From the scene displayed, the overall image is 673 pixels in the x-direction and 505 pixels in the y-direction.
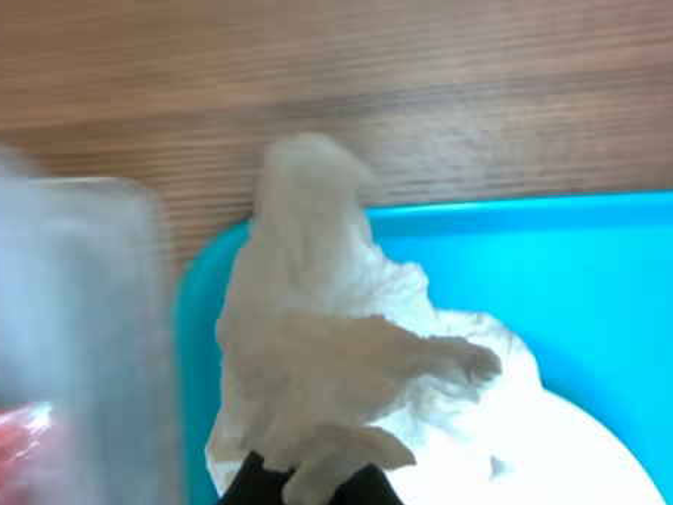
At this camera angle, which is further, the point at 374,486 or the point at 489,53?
the point at 489,53

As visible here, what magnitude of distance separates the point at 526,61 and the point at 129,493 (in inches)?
9.70

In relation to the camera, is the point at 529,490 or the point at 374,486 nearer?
the point at 374,486

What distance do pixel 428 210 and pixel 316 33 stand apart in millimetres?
85

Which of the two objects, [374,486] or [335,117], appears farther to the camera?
[335,117]

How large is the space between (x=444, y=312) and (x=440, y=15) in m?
0.119

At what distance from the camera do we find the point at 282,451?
0.071 metres

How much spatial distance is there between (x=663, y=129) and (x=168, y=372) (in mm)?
224

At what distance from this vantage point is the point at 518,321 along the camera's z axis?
0.202m

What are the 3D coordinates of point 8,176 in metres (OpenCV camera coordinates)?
(-0.144, -0.033, 0.202)

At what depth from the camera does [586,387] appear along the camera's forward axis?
0.205m

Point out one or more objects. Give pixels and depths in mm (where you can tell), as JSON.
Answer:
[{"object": "crumpled white tissue", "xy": [325, 335]}, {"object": "teal plastic tray", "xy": [666, 285], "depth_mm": 199}]

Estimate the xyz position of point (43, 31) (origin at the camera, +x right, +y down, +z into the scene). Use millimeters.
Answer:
(-124, -94, 197)

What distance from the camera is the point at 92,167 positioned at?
0.201m

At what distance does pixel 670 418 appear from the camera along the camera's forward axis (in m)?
0.205

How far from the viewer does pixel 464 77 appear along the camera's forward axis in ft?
0.642

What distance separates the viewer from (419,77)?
7.73 inches

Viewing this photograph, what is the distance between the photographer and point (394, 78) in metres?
0.197
